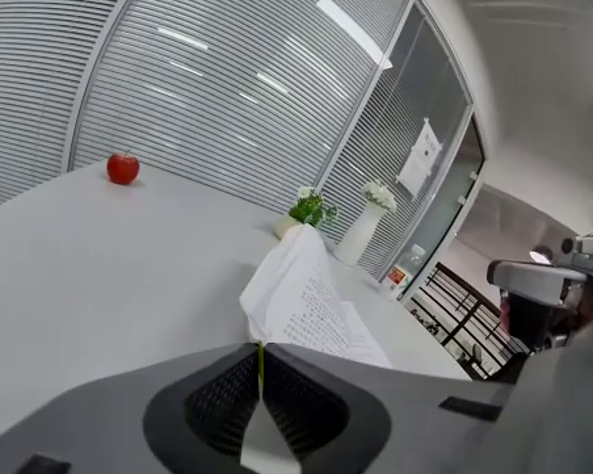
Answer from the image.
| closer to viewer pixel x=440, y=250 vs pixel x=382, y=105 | pixel x=382, y=105 |
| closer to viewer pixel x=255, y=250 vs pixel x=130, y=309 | pixel x=130, y=309 |
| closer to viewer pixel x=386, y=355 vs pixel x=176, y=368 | pixel x=176, y=368 |
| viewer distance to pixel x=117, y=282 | 6.4 in |
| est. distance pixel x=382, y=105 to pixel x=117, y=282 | 53.7 in |
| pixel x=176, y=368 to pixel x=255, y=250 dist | 15.0 in |
